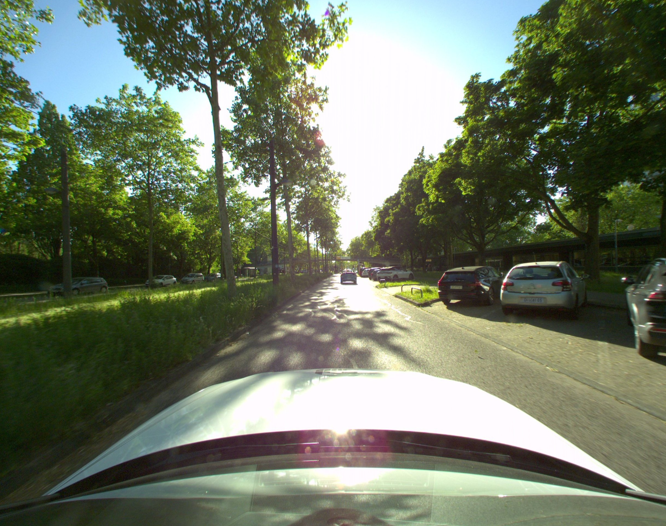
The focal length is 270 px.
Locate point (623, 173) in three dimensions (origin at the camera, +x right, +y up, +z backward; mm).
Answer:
(8124, 2469, -7486)

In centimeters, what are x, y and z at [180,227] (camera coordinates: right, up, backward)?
(-1945, 448, -3410)

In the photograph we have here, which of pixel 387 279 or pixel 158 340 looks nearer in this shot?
pixel 158 340

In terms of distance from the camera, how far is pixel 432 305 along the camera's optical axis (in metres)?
10.5

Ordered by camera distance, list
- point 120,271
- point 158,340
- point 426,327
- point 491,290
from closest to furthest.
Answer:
point 158,340 < point 426,327 < point 491,290 < point 120,271

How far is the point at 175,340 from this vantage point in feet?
12.6

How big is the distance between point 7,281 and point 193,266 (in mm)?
29885

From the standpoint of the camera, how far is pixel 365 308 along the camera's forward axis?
10.2 m

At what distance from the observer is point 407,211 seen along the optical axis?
36675 mm

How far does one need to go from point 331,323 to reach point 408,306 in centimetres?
435

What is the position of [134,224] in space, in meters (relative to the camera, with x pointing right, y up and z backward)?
(-20.88, 3.96, -28.18)

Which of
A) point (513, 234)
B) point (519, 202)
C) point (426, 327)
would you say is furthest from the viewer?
point (513, 234)

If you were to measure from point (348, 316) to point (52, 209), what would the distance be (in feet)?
116

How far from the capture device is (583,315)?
23.7 feet

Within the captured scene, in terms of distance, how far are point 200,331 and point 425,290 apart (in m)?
11.9

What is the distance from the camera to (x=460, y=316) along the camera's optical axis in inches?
316

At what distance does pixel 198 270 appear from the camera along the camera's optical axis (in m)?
61.5

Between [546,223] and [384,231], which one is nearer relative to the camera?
[384,231]

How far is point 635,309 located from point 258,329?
7.26 metres

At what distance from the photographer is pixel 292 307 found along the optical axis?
35.5ft

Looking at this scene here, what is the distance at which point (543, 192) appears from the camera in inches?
551

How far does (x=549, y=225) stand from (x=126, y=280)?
273 feet

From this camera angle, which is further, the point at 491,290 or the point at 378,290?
the point at 378,290
